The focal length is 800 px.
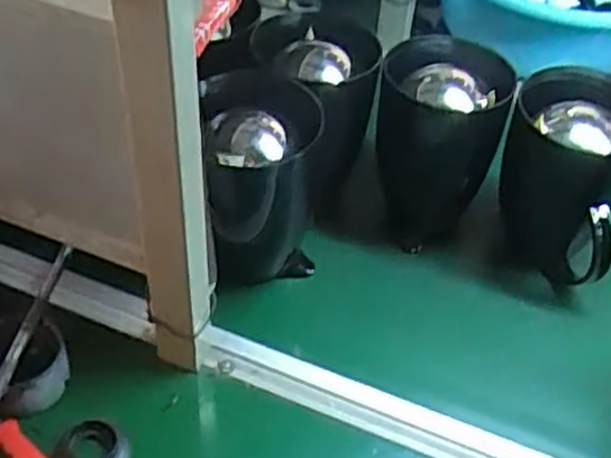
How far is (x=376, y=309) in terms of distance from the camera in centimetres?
84.3

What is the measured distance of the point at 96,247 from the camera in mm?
745

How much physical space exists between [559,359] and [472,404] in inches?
4.02

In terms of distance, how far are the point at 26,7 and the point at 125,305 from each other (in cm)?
31.8

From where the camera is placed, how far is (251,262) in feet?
2.605

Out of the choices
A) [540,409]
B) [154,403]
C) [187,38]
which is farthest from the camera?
[540,409]

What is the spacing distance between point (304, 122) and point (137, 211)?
19.1 cm

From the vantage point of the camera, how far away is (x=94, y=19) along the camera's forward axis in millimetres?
523

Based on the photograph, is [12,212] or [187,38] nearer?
[187,38]

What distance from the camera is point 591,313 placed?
83.5 cm

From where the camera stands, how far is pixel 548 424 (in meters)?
0.788

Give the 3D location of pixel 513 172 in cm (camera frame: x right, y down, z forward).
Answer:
(21.1, -5.8, 80.2)

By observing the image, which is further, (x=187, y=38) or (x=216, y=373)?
(x=216, y=373)

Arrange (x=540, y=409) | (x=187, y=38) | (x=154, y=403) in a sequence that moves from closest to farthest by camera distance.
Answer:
(x=187, y=38) → (x=154, y=403) → (x=540, y=409)

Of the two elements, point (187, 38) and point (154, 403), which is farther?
point (154, 403)

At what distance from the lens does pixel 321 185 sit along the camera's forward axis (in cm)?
80.1

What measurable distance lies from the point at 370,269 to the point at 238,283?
5.66 inches

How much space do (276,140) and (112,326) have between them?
0.240m

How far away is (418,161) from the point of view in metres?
0.810

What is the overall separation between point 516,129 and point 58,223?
43.5cm

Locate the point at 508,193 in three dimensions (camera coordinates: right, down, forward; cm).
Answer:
(21.1, -3.7, 82.2)

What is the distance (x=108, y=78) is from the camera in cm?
59.9

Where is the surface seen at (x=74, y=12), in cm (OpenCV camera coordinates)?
(-14.9, -14.0, 52.4)
